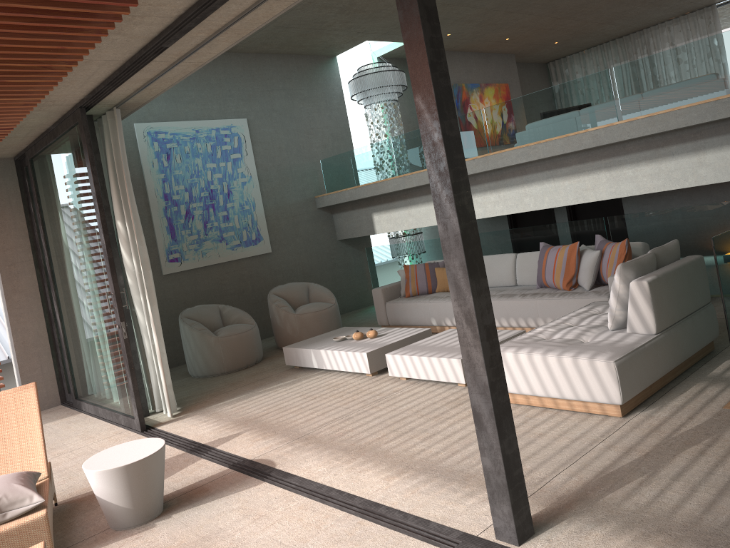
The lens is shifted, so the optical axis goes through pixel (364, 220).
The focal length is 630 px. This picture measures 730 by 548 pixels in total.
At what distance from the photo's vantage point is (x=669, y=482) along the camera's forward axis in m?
2.99

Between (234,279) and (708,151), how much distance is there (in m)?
6.19

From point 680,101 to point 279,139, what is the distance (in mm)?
5815

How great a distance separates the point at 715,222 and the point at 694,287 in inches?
89.4

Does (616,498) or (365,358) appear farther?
(365,358)

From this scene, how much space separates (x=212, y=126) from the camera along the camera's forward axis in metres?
9.11

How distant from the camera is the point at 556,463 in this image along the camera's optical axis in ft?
11.2

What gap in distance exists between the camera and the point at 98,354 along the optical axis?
618 centimetres

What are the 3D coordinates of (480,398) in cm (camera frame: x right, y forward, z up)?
(50, 273, -77)

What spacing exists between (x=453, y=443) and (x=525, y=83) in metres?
11.9

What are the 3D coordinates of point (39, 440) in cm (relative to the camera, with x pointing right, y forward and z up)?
(-211, 408, -142)

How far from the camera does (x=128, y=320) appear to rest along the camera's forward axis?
6.05m

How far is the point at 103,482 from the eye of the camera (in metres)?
3.58

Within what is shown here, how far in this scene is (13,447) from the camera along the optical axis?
13.2 ft

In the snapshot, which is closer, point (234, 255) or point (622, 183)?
point (622, 183)

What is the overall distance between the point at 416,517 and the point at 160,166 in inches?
259

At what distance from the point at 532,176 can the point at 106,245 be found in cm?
472

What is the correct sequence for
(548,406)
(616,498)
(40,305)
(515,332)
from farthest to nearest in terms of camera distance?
(40,305)
(515,332)
(548,406)
(616,498)

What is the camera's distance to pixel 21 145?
6836 millimetres

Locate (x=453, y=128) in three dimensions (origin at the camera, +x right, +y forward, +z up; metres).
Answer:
(0.39, 2.73, 0.40)

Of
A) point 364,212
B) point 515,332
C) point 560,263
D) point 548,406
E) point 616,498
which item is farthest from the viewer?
point 364,212

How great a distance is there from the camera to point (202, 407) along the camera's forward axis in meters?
6.00

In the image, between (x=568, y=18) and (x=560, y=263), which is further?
(x=568, y=18)
